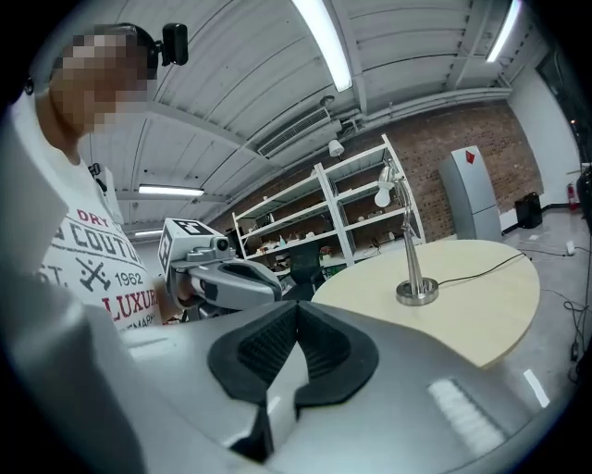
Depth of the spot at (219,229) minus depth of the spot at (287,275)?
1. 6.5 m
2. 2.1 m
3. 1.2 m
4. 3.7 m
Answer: 2
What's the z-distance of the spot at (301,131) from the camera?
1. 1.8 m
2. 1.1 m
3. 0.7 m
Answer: 1
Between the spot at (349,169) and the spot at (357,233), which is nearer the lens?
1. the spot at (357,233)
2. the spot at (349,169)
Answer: 2
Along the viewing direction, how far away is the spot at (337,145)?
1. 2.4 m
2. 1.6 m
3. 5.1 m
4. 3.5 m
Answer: 2
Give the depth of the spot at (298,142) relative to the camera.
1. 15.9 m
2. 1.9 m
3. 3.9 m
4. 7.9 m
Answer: 2
